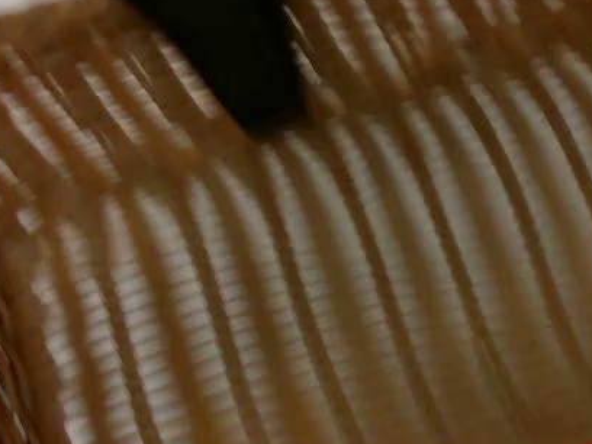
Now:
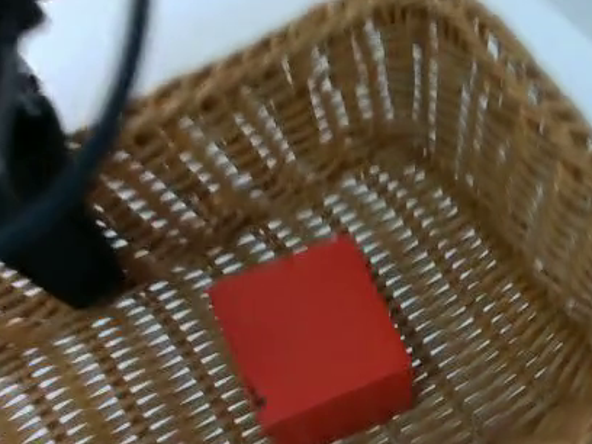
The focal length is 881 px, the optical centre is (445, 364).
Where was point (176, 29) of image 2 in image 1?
out of view
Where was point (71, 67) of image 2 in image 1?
out of view
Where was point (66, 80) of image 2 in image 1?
out of view
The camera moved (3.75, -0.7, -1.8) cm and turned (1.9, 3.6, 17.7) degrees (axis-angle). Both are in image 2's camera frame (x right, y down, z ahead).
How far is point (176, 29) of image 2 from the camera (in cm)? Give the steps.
In image 1: out of view, so can't triangulate
Depth ≈ 68.0 cm
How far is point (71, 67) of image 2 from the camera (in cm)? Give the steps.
In image 1: out of view, so can't triangulate
Depth ≈ 65.9 cm
